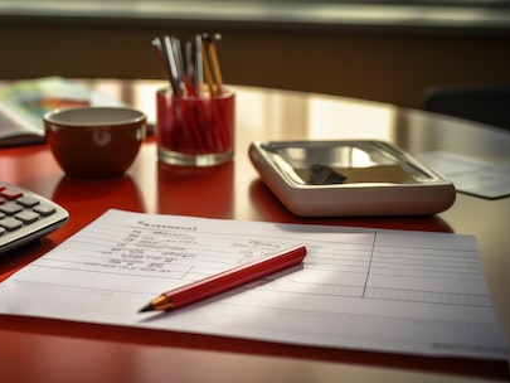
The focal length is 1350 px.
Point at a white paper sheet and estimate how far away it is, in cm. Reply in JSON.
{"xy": [275, 305], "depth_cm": 79.6}
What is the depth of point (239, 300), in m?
0.803
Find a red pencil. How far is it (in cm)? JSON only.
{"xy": [227, 280], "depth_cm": 81.3}
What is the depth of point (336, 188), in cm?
94.6
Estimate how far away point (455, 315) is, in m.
0.781
